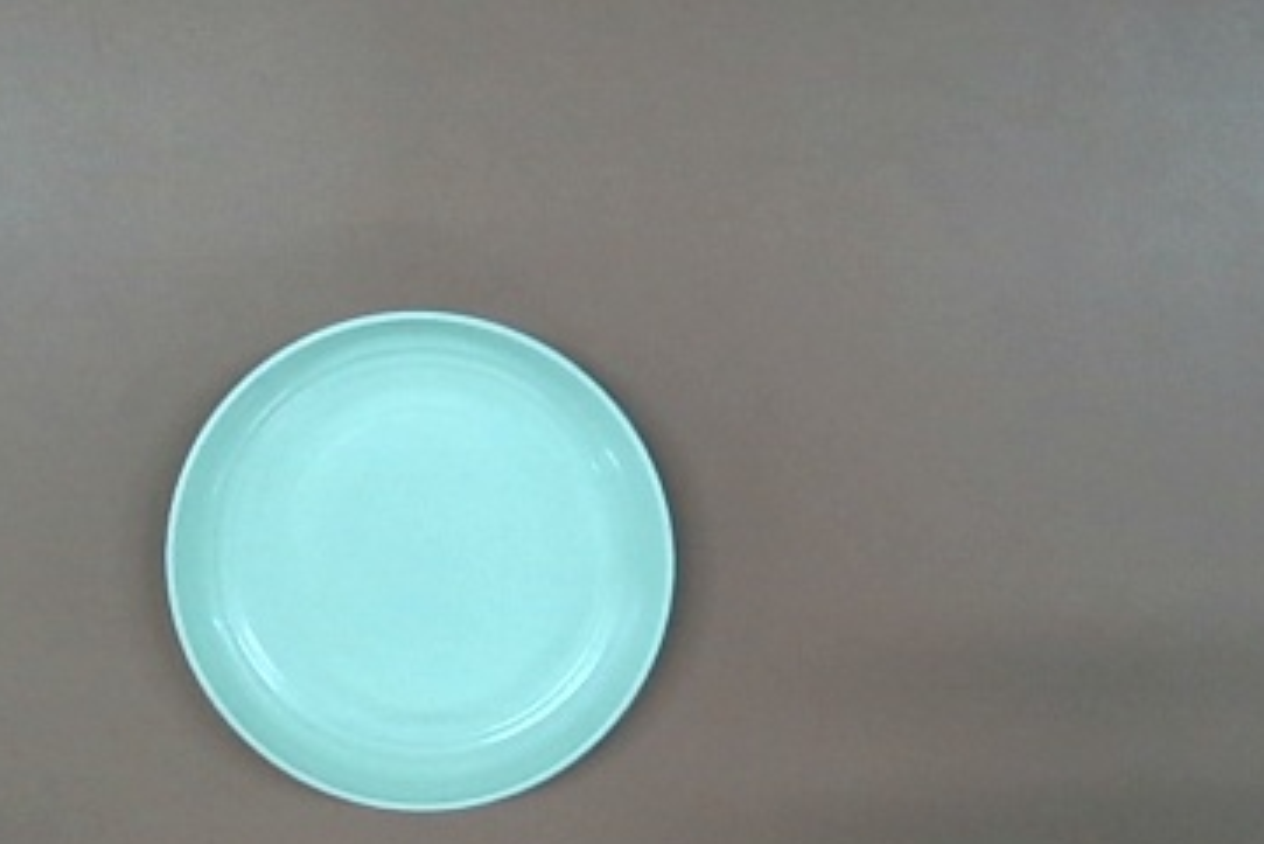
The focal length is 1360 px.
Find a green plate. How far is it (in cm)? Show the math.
Position in the image: (418, 541)
Opposite edges: (240, 382), (597, 739)
Apparent span = sqrt((597 - 240)**2 + (739 - 382)**2) = 505 px
Physical span ~ 20.0 cm
Depth = focal length * physical span / apparent span = 1360 * 20.0 / 505 = 53.9 cm
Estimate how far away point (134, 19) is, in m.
0.522
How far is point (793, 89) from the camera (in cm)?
52.7
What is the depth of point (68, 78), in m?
0.526
